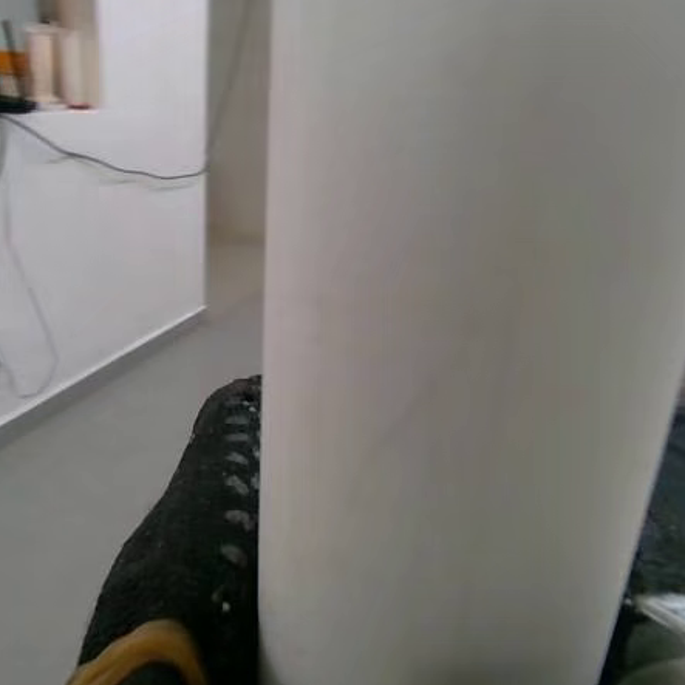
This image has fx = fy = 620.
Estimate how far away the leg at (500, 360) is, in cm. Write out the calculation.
Actual size ~ 4.2 cm
Edge pixels: (263, 354), (683, 365)
Size in pixels = sqrt((683 - 263)**2 + (365 - 354)**2) = 420 px
Depth = focal length * actual size / size in pixels = 620 * 4.2 / 420 = 6.2 cm
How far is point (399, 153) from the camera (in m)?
0.05
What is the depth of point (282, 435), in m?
0.06
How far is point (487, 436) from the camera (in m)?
0.06
